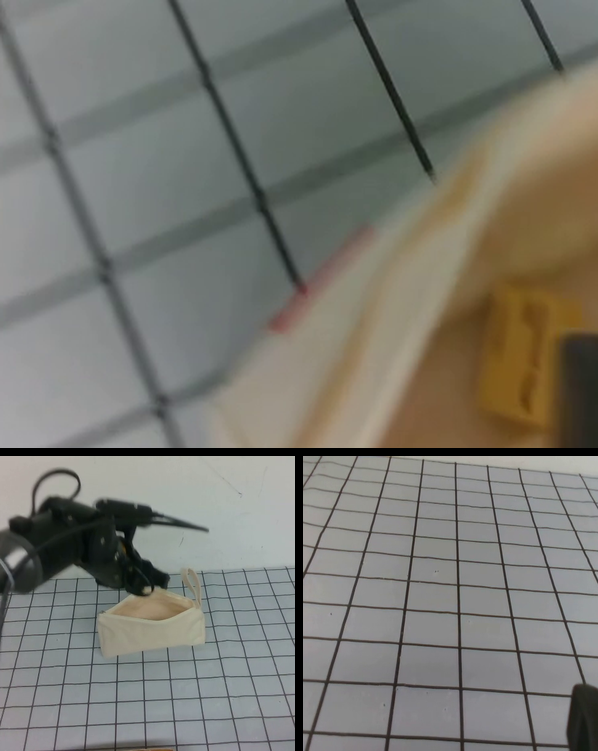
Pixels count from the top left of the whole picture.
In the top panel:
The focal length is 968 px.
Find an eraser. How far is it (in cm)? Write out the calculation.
Pixel: (523, 355)
Endpoints: (501, 420), (541, 291)
Size in pixels = sqrt((541 - 501)^2 + (420 - 291)^2) = 135 px
True size ≈ 3.8 cm
Distance from the camera = focal length * true size / size in pixels = 968 * 3.8 / 135 = 27.2 cm
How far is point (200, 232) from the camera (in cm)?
29.4
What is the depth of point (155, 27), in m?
0.306
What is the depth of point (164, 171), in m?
0.298
